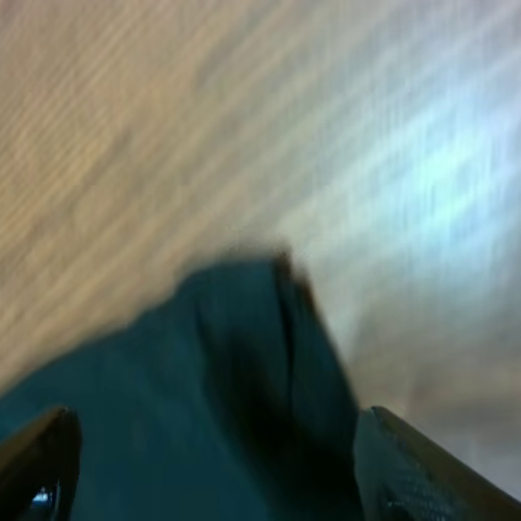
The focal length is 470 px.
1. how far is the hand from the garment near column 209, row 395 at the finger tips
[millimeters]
62
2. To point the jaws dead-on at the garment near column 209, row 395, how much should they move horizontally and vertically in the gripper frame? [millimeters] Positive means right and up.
[-2, -35]
